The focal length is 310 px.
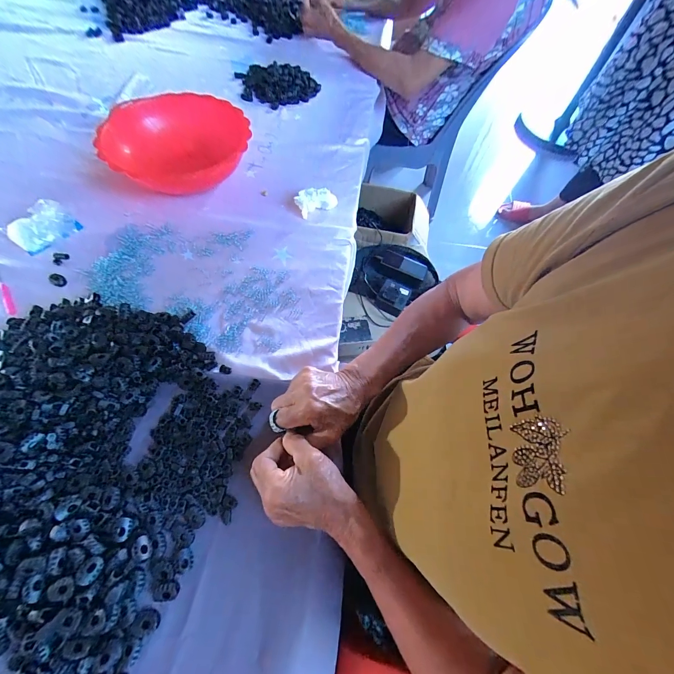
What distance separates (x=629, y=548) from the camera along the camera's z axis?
13.2 centimetres

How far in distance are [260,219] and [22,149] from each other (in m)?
0.53

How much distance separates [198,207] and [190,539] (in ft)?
1.64

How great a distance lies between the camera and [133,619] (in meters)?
0.28

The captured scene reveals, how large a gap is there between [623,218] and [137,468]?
1.568ft

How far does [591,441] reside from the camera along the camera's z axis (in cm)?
15.3

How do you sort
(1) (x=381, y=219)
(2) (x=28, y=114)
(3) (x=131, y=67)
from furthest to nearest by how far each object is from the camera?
(1) (x=381, y=219), (3) (x=131, y=67), (2) (x=28, y=114)

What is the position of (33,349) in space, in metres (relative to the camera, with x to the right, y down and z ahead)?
(-0.362, 0.014, 0.367)

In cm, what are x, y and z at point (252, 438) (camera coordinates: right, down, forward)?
(-10.0, 12.0, 36.3)

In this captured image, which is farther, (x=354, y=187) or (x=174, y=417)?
(x=354, y=187)

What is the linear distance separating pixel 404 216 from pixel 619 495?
1148 millimetres

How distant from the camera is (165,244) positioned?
0.51m

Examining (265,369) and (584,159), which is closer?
(265,369)

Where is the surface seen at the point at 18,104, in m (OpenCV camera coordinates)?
(-0.702, -0.512, 0.678)

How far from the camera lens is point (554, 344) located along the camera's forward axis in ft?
0.64

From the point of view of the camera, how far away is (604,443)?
0.15 metres

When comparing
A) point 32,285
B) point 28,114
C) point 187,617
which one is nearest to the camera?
point 187,617

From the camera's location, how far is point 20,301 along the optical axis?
43.9 centimetres

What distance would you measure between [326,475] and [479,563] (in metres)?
0.14

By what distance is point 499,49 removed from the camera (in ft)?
2.25

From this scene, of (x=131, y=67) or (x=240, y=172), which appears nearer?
(x=240, y=172)

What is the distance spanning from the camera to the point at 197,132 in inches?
23.18

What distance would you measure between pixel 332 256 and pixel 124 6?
1.18m
